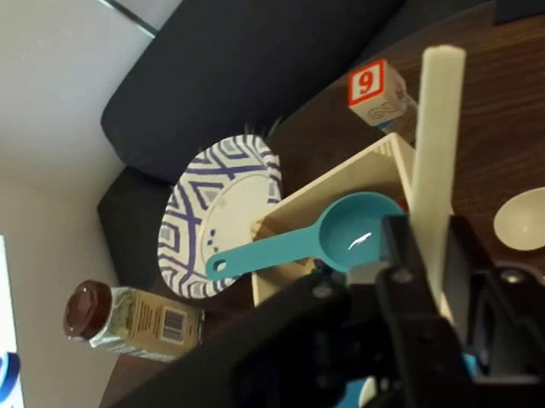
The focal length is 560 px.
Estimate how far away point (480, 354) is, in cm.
13.1
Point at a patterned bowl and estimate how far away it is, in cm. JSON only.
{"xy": [227, 189], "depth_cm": 53.4}
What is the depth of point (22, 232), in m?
1.373
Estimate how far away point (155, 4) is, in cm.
145.0
